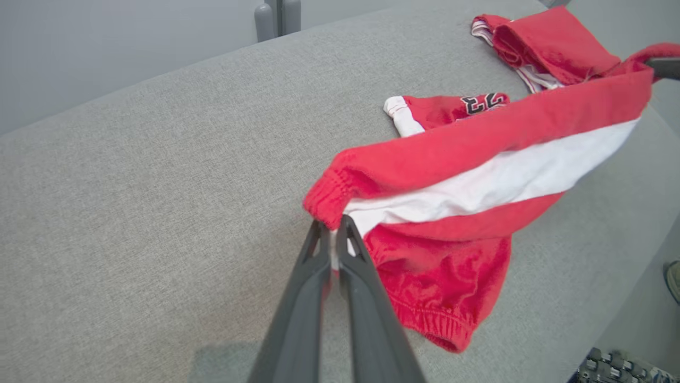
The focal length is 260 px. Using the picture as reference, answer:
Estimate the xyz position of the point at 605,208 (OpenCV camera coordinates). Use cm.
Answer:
(32.0, 0.5, 30.0)

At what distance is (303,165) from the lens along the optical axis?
25.0cm

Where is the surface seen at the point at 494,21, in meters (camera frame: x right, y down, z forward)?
(0.222, -0.264, 0.363)

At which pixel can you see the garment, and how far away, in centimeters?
(436, 287), 19.4 centimeters

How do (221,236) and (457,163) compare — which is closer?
(457,163)

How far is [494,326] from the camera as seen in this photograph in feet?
0.749

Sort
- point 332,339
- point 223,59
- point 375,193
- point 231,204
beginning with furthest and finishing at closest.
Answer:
point 223,59 → point 231,204 → point 332,339 → point 375,193

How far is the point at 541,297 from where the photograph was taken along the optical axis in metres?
0.247

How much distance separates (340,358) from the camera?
19.8cm

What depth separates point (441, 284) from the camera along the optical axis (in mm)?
197

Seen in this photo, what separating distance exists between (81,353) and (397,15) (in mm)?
511

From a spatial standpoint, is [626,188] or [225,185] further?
[626,188]

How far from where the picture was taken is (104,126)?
24.8cm

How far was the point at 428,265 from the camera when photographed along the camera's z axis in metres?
0.158

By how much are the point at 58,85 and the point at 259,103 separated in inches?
17.68

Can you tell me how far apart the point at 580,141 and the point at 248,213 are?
0.243m

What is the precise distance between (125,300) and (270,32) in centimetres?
58.8

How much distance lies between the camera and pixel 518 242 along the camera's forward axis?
10.09 inches
